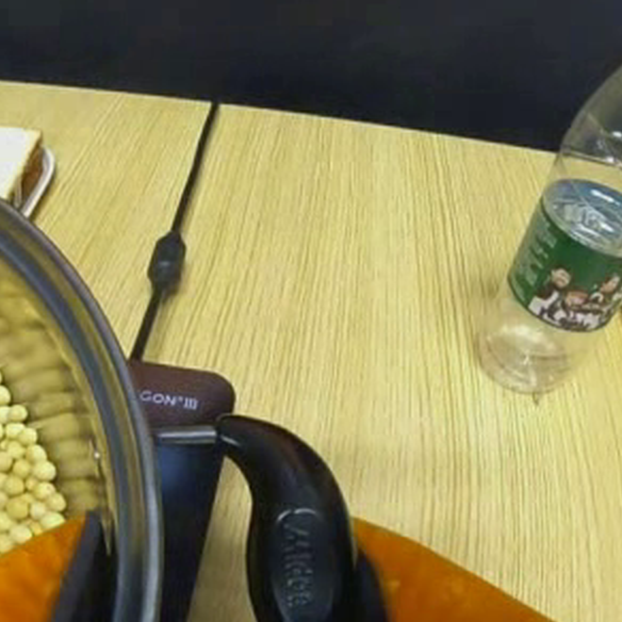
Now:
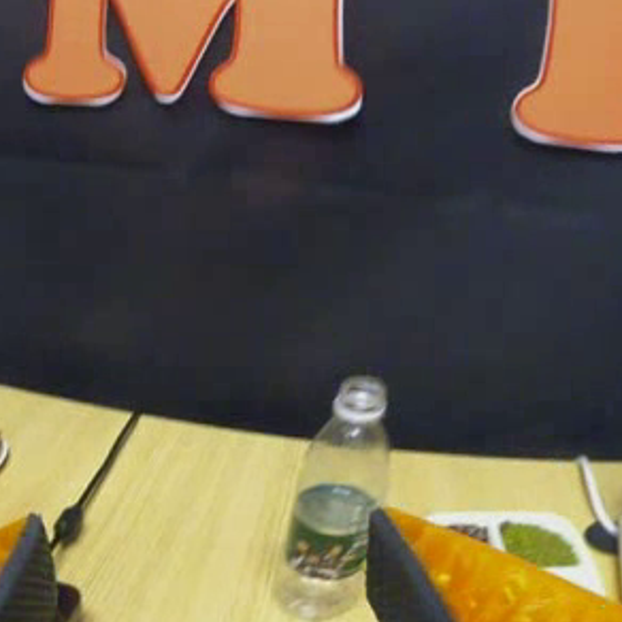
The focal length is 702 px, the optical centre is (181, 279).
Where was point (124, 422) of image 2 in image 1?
[202, 118]
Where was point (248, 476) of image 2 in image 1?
[384, 183]
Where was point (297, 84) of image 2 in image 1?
out of view
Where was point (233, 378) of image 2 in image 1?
[342, 61]
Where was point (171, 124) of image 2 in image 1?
out of view
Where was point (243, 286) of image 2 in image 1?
out of view
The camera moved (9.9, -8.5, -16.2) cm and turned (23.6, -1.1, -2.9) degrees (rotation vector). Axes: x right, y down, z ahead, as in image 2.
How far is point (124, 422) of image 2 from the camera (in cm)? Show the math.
In image 1: (202, 118)
Lens distortion: too large to triangulate
Estimated depth ≈ 78.0 cm
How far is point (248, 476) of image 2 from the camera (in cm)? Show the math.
In image 1: (384, 183)
Lens distortion: too large to triangulate
Estimated depth ≈ 67.9 cm
